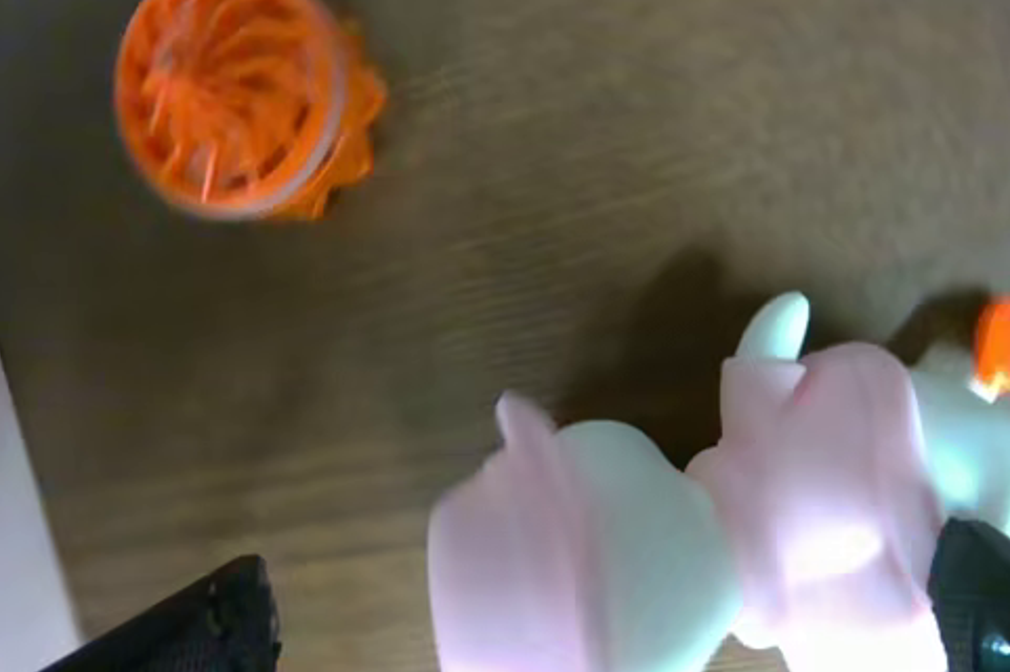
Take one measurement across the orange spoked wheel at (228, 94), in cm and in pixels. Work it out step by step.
Real size ≈ 5.5 cm
Edges: (116, 94), (383, 94)
Size in pixels = 383 - 116 = 267 px
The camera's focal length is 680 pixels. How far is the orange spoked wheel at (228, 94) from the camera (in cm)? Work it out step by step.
Distance = focal length · real size / size in pixels = 680 · 5.5 / 267 = 14.0 cm
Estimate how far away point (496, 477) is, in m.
0.121
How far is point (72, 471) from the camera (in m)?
0.182
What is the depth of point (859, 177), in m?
0.139
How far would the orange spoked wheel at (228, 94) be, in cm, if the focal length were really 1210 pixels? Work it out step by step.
Distance = focal length · real size / size in pixels = 1210 · 5.5 / 267 = 24.9 cm
